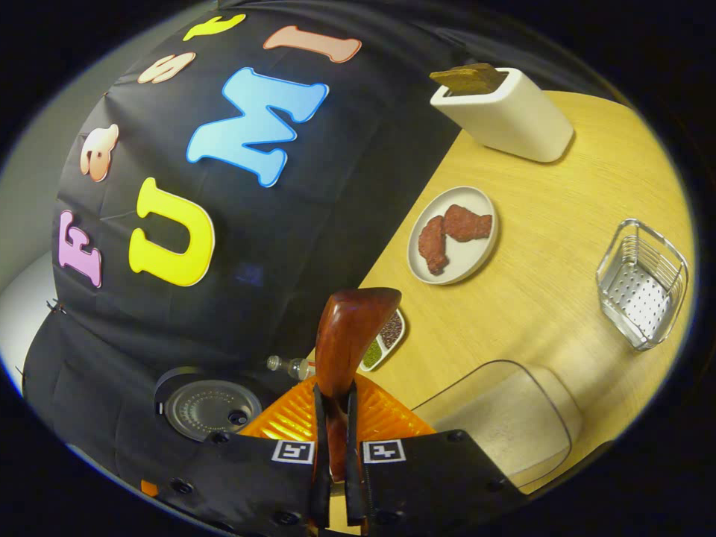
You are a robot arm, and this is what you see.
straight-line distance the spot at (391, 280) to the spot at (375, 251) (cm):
15.6
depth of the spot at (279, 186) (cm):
56.3
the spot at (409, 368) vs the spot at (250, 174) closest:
spot at (409, 368)
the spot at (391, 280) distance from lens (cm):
57.6
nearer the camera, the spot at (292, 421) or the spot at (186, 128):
spot at (292, 421)
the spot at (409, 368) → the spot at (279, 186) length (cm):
56.3
